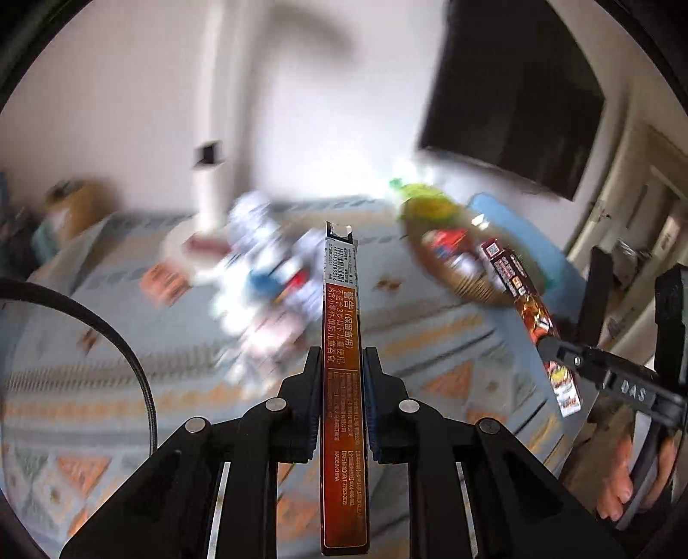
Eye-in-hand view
measured depth of point x=253, y=218 ... 34.9 cm
more distant: the slim orange-brown pen box located at x=343, y=344 or point x=270, y=184 ... point x=270, y=184
lens-to-point x=351, y=405 distance ... 9.6 cm
extra depth of point x=480, y=361 over point x=517, y=424 ... 6.2 cm
